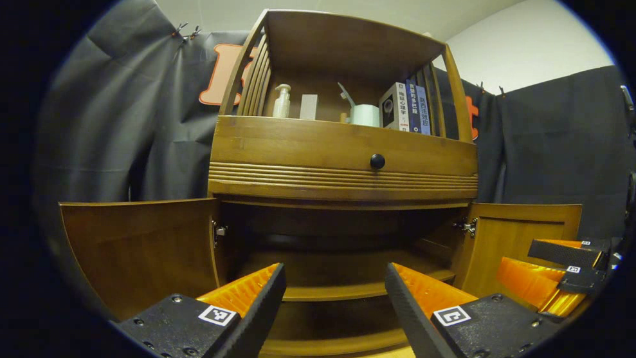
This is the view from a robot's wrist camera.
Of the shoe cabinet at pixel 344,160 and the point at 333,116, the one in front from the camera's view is the shoe cabinet at pixel 344,160.
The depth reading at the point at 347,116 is 69.2 centimeters.
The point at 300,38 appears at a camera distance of 50.8 centimeters.
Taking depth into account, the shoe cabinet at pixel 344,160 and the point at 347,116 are 43.2 centimeters apart.
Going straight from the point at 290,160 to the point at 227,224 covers 22.5 centimeters.
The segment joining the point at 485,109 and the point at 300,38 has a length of 102.5 centimeters.
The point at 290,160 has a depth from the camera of 31.3 centimeters.
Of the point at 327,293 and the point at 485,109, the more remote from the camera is the point at 485,109.
